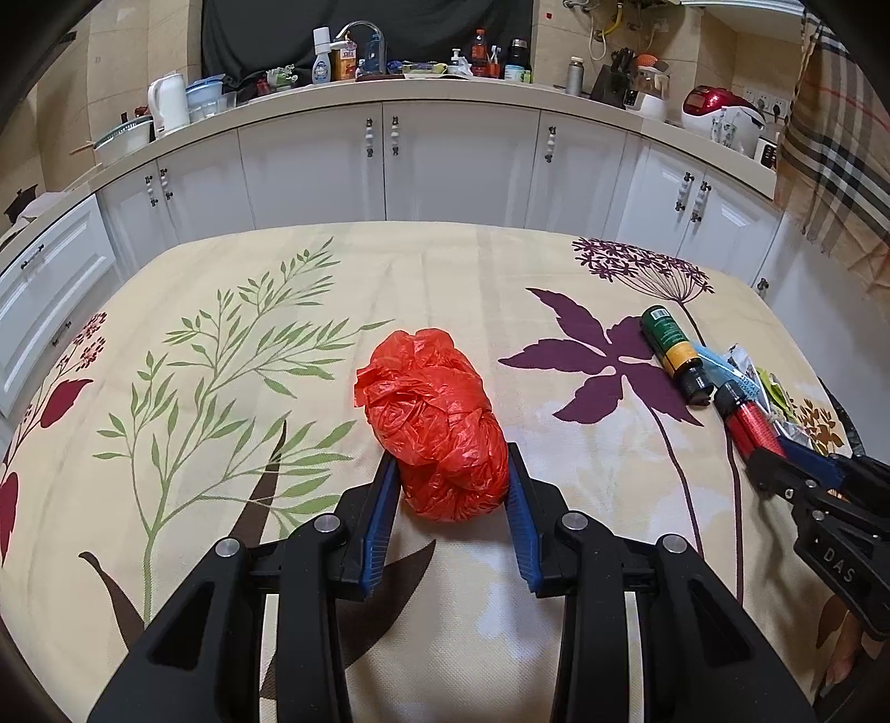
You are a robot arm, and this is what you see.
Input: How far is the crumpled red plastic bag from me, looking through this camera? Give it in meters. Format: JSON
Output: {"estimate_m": 0.106}
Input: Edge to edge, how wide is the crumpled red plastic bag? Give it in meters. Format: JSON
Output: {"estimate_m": 0.039}
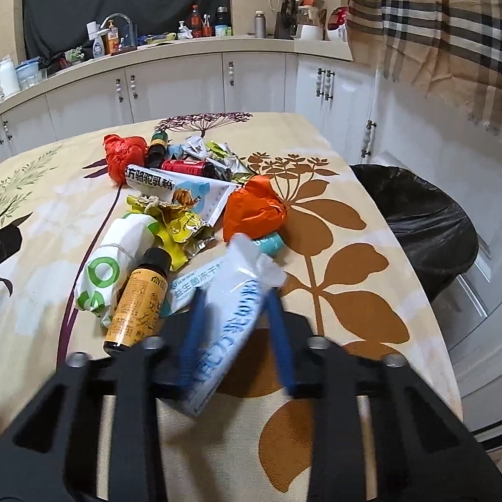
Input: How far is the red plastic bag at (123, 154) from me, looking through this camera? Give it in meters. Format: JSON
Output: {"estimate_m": 0.233}
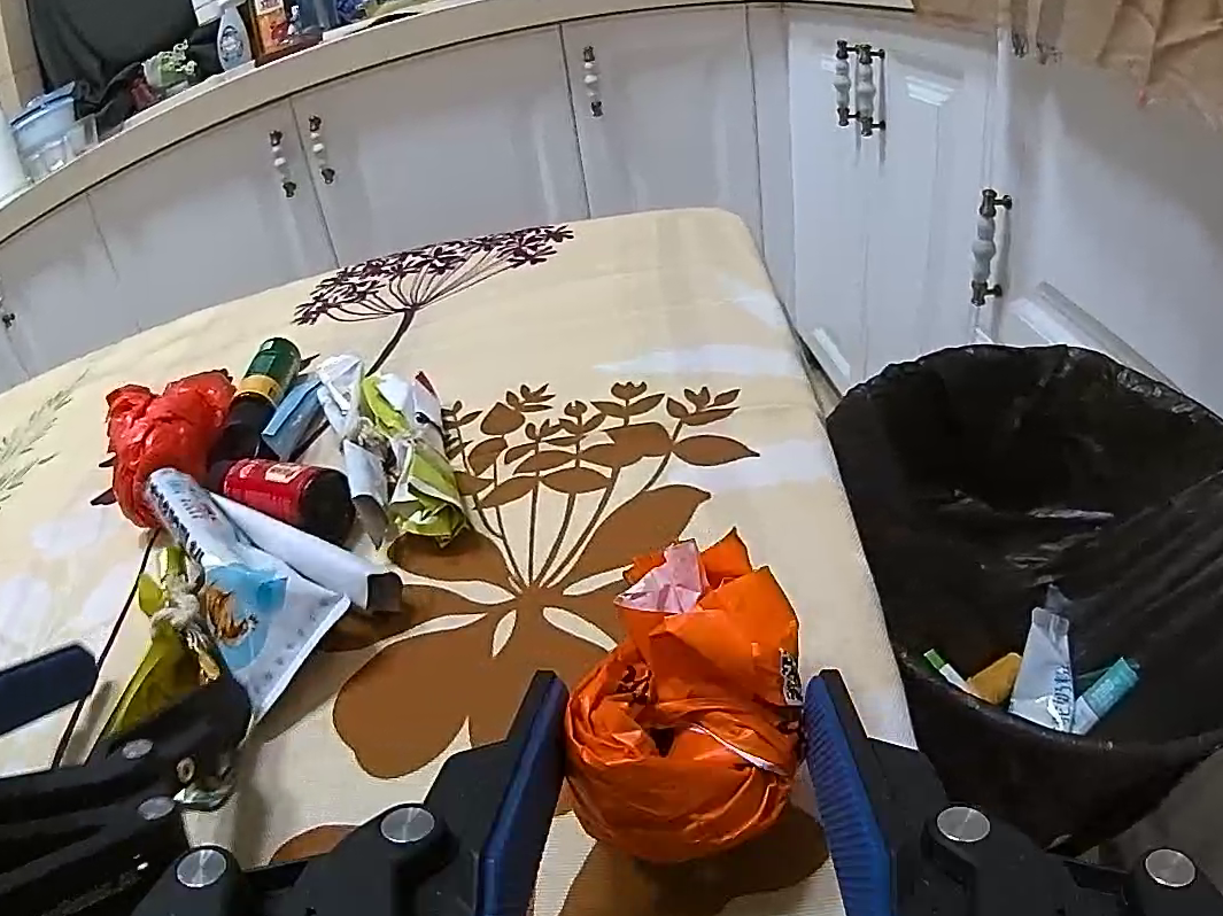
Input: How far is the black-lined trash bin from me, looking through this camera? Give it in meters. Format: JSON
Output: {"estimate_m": 0.335}
